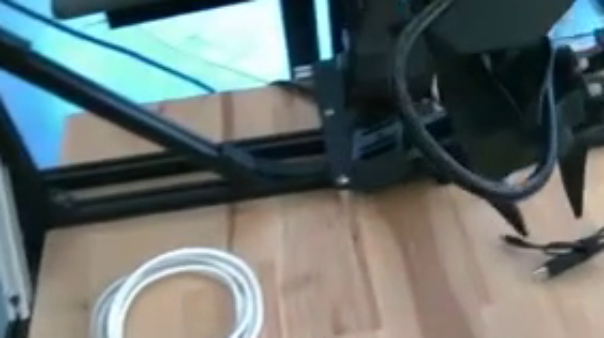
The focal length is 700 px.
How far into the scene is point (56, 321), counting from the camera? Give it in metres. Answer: 0.646 m
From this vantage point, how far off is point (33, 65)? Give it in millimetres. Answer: 607 mm
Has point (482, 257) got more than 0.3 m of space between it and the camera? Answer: Yes
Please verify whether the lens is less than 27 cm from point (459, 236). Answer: No
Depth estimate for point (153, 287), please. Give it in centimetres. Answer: 66.1 cm
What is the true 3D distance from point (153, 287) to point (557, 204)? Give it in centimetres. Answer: 40.6 cm
